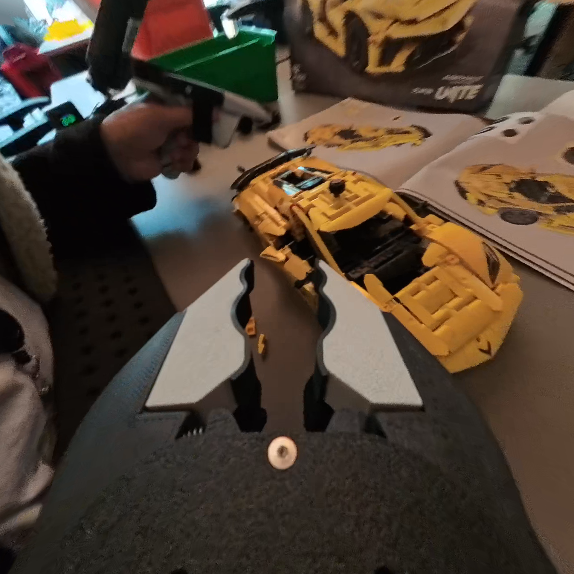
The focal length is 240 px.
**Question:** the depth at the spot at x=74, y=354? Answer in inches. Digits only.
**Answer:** 7.8

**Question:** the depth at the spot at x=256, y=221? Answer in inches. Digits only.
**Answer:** 9.5

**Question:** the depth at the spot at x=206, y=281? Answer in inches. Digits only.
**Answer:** 10.2

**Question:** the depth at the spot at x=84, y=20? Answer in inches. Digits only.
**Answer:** 88.4

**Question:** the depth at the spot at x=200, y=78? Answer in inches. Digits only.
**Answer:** 17.8

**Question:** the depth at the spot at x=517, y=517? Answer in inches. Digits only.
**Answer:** 1.7

